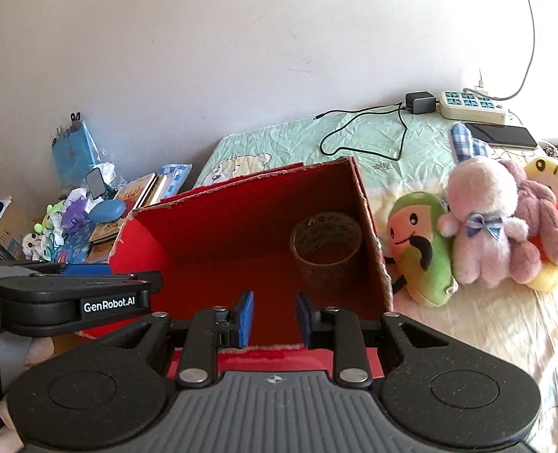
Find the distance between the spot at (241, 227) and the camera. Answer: 35.4 centimeters
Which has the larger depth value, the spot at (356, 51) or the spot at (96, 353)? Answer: the spot at (356, 51)
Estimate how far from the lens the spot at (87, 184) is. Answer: 68.6 centimeters
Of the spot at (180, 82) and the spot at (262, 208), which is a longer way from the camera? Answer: the spot at (180, 82)
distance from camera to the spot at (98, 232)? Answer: 56.8 centimeters
